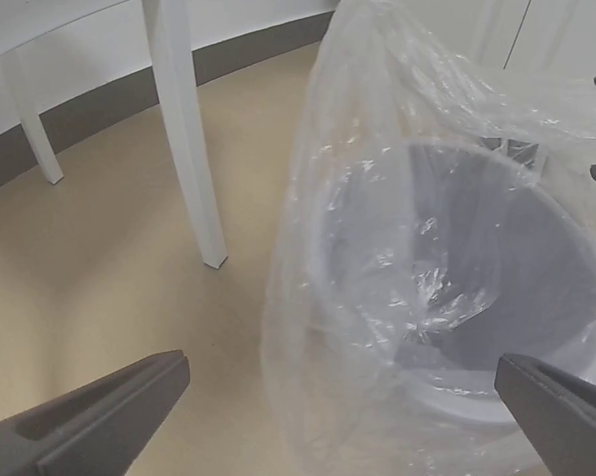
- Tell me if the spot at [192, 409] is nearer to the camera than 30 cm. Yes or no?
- No
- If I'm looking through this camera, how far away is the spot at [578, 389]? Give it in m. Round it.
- Maybe 0.06 m.
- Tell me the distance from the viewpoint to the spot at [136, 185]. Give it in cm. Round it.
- Approximately 56 cm.
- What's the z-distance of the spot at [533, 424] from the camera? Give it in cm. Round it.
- 7 cm from the camera.
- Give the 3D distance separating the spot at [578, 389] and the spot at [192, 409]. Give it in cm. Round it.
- Estimated: 38 cm.
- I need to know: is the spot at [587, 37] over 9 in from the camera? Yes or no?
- Yes
